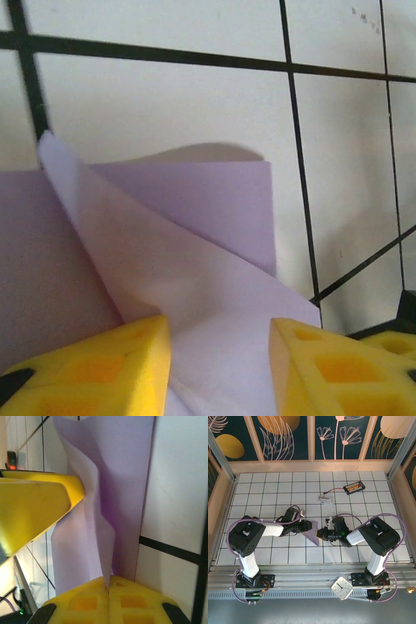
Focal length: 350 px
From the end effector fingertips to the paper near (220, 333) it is 2.2 centimeters.
